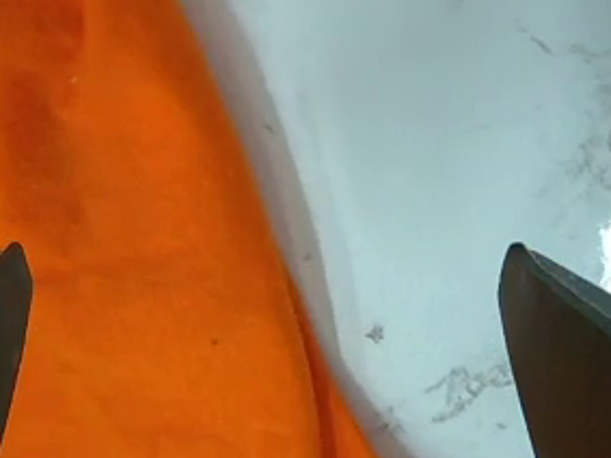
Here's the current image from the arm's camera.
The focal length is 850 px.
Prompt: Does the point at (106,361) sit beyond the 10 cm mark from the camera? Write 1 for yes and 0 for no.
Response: 1

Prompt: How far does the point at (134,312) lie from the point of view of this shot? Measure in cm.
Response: 24.2 cm

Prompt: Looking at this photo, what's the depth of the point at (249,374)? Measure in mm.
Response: 240 mm

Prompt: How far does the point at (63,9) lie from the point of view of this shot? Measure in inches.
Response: 8.2 in

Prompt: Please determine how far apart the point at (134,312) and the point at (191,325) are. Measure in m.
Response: 0.017 m

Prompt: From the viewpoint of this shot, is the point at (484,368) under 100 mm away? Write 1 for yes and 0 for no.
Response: 0

